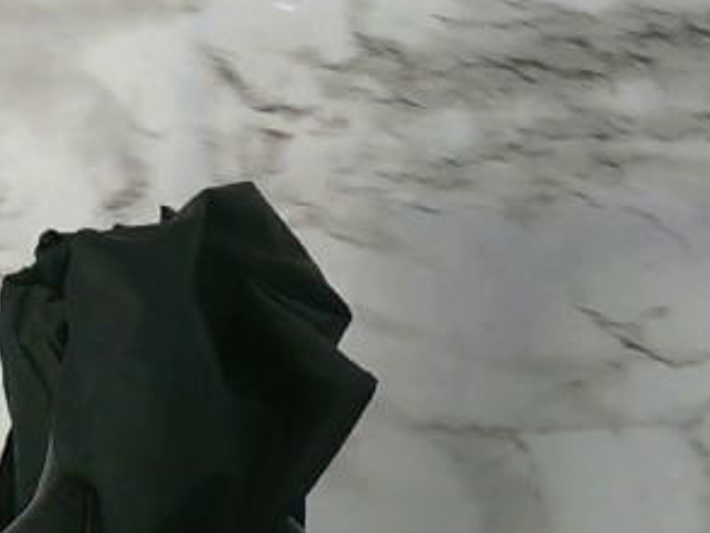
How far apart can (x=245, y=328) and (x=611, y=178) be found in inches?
5.26

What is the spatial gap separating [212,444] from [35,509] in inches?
0.85

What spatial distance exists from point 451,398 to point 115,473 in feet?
0.539

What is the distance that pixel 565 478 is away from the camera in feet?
0.817

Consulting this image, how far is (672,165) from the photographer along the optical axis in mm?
222

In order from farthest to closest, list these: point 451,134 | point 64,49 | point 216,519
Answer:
1. point 64,49
2. point 451,134
3. point 216,519

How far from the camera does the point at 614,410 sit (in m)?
0.240

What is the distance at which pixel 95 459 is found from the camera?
10.1 cm

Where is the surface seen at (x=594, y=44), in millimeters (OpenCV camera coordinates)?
(52, -48, 221)

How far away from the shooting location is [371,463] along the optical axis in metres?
0.269

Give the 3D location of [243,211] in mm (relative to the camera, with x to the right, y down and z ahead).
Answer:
(-15, -7, 128)

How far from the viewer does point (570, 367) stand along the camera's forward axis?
241mm

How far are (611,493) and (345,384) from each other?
151mm

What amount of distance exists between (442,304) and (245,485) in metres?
0.153

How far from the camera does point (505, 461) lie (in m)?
0.254

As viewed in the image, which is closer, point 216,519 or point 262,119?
point 216,519

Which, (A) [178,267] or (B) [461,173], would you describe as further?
(B) [461,173]

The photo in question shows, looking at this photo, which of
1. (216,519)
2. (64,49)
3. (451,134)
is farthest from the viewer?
(64,49)

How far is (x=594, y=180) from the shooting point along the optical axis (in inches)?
8.99

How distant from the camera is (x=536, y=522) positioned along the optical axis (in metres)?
0.255

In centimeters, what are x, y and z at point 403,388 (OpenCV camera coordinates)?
(1.3, 3.3, 26.0)

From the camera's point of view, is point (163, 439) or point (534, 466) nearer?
point (163, 439)
